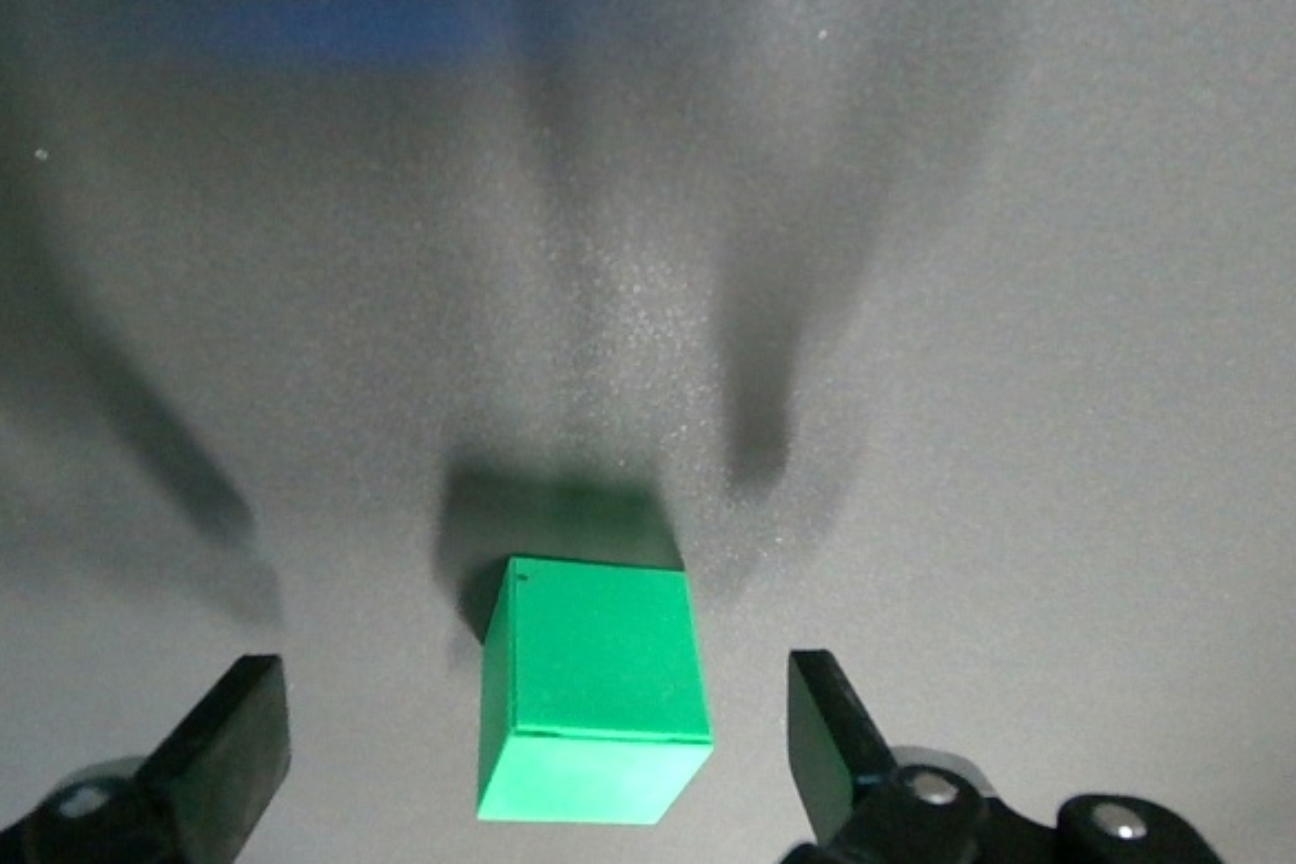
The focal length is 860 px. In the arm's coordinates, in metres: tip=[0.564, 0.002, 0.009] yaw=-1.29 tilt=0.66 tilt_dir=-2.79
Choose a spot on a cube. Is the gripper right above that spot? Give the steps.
Cube: at (592, 685)
Spot straight below the gripper: (540, 708)
Error right in the image ≈ 0.010 m
Error up in the image ≈ 0.026 m
Image right, in the arm's axes = (cos(yaw), sin(yaw)) = (cos(-1.29), sin(-1.29)) = (0.277, -0.961)
Image up, in the arm's axes = (-sin(yaw), cos(yaw)) = (0.961, 0.277)
Move = error right · image right + error up · image up = 0.010 · (0.277, -0.961) + 0.026 · (0.961, 0.277) = (0.028, -0.002) m
New position = tip + move = (0.564, 0.002) + (0.028, -0.002) = (0.592, 0.000) m
Distance to move = √(0.028² + (-0.002)²) = 0.028 m
Lined up (within 0.02 m)? 0.028 ≥ 0.02, so no
